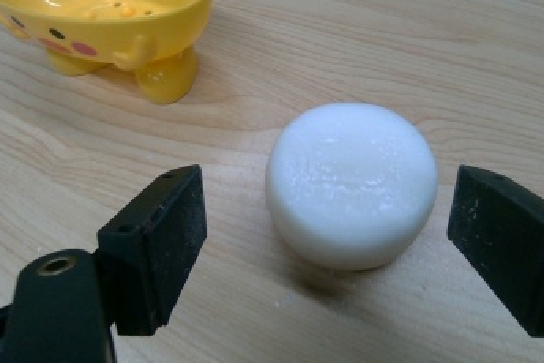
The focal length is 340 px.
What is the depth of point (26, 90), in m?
0.193
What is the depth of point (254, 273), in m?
0.143
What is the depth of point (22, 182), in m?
0.165
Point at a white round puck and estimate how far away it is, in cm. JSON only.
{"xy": [350, 180], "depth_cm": 12.1}
